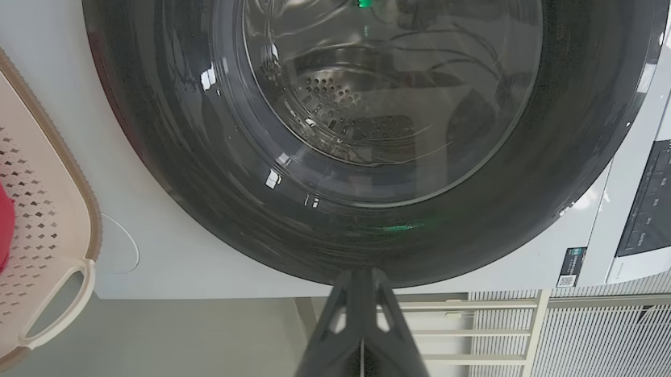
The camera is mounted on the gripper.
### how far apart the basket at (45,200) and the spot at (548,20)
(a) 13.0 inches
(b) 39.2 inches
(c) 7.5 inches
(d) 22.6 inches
d

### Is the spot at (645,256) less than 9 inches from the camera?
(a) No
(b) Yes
a

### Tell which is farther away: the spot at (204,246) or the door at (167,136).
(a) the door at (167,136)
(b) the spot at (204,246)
b

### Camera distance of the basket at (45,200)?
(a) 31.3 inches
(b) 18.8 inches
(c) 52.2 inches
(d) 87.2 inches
b

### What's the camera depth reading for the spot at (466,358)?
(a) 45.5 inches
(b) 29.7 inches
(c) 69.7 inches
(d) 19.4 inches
c

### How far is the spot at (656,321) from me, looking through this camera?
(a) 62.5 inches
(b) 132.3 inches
a

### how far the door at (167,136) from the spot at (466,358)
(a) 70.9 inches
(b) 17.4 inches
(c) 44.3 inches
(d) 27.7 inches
a

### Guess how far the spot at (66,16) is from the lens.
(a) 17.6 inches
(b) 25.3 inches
a

